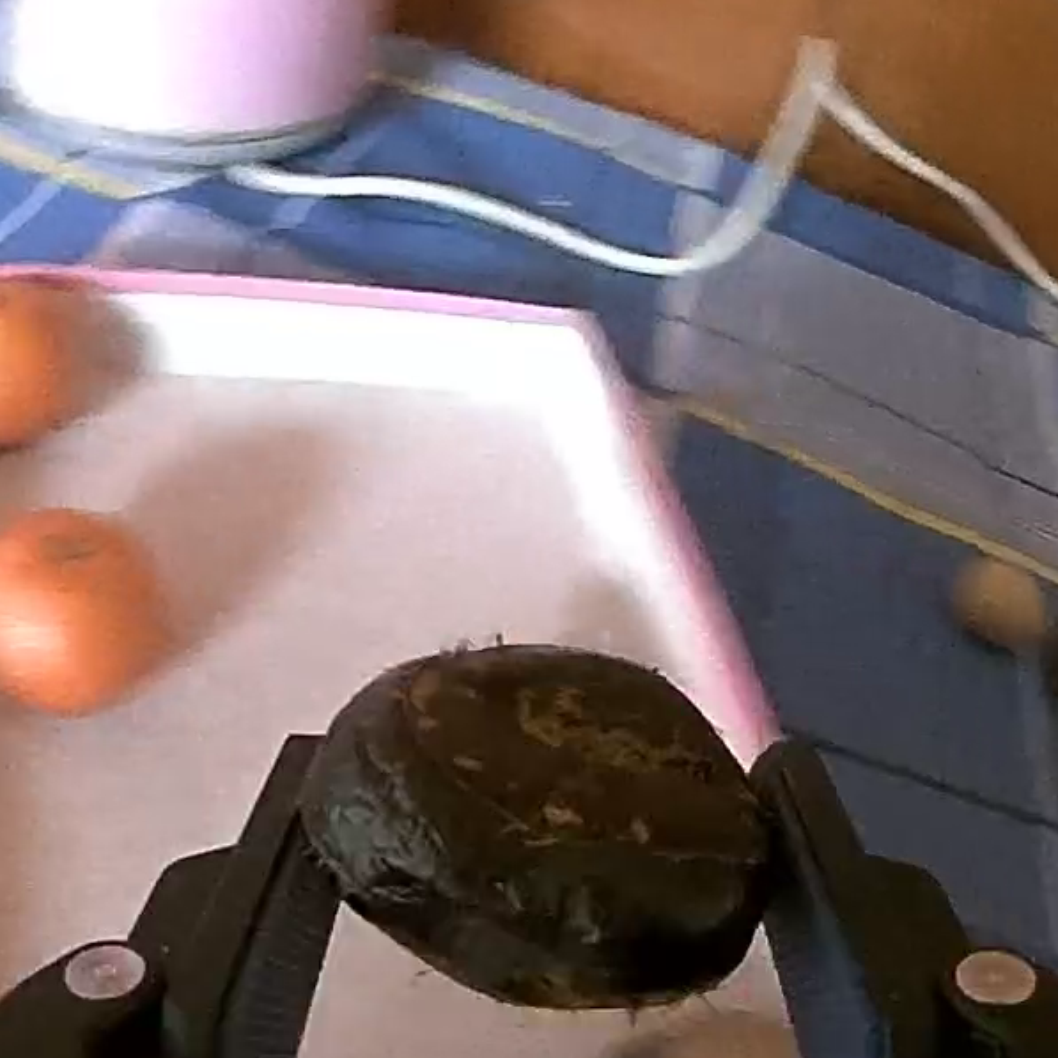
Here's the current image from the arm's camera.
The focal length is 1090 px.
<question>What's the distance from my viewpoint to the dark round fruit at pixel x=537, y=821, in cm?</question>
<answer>8.9 centimetres.</answer>
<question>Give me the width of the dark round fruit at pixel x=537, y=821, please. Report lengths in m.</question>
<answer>Approximately 0.042 metres.</answer>
